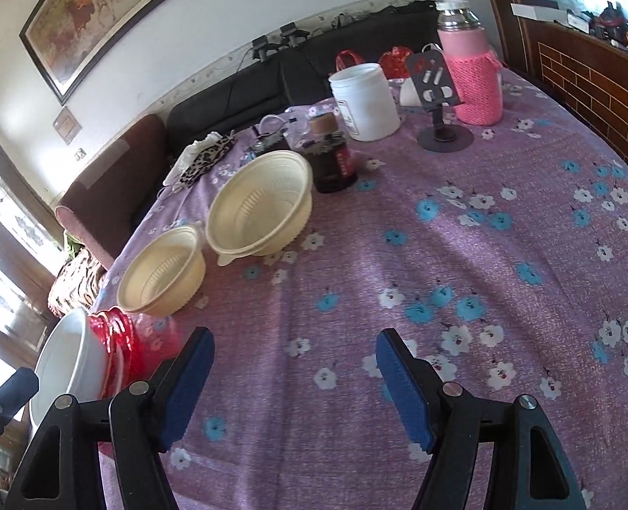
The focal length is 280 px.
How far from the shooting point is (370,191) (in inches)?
12.38

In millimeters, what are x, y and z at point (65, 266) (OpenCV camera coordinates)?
(-2410, 105, 1942)

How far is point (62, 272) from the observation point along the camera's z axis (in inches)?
74.06

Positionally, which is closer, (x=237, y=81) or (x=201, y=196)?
(x=201, y=196)

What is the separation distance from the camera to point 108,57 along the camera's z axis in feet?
3.870

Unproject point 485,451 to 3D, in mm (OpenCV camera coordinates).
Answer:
(110, 121, 119)

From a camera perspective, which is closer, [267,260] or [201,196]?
[267,260]

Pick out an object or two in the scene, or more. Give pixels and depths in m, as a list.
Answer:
- dark jar [331, 154]: 0.308 m
- pink flask [471, 67]: 0.257 m
- phone stand [441, 124]: 0.340 m
- white tub [366, 100]: 0.345 m
- bowl [64, 361]: 0.209 m
- plate [116, 344]: 0.225 m

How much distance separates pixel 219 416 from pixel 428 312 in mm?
192

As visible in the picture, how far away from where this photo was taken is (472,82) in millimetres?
274

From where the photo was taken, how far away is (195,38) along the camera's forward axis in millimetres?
1210

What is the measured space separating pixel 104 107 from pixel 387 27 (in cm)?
199.7

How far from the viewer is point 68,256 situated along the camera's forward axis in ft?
6.473

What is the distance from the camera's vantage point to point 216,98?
52.64 inches

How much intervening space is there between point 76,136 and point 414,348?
278.1cm

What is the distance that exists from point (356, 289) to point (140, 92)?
2073 millimetres

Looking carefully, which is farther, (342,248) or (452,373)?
(342,248)

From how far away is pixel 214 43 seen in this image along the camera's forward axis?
4.086 feet
